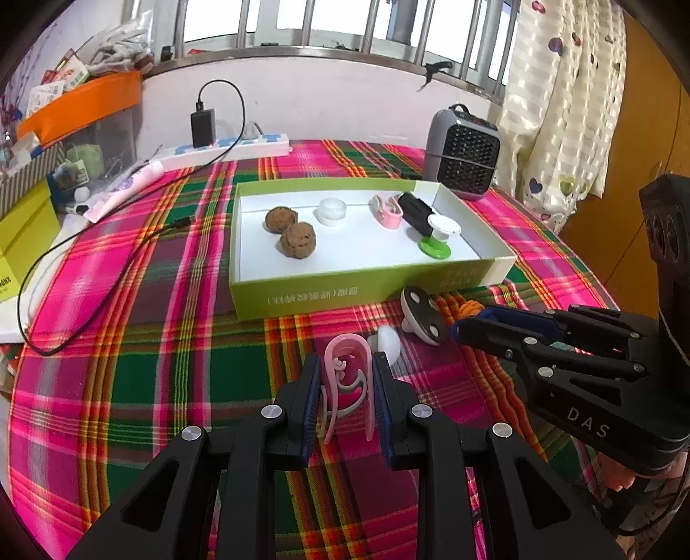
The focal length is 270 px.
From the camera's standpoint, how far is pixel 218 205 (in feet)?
0.88

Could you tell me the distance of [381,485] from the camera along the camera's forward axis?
0.359 ft

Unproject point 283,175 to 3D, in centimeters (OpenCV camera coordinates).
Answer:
(-8.4, -16.2, 33.4)

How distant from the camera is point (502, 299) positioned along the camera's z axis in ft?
0.71

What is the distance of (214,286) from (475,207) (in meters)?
0.36

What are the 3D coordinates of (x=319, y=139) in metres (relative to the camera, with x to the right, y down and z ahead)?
(-0.055, -0.332, 0.503)

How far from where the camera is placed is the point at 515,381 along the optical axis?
0.517 ft

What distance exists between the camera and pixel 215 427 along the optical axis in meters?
0.12

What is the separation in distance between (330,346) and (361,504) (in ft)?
0.28

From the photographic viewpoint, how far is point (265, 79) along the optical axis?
0.41 meters

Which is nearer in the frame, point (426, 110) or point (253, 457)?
point (253, 457)

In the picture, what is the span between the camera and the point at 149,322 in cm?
15.5

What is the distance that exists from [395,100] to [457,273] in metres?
0.55

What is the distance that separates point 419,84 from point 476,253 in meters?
0.52

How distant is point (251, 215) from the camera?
253mm

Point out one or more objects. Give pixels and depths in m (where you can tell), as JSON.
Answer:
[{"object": "pink hook-shaped clip", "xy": [345, 379], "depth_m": 0.119}, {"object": "green-and-white knob", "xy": [436, 245], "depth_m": 0.242}, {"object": "clear cap", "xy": [332, 210]}, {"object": "green-and-white box", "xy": [301, 293], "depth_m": 0.163}]

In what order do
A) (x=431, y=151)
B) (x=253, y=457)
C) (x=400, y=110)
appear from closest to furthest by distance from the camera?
(x=253, y=457), (x=431, y=151), (x=400, y=110)

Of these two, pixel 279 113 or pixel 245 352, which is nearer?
pixel 245 352
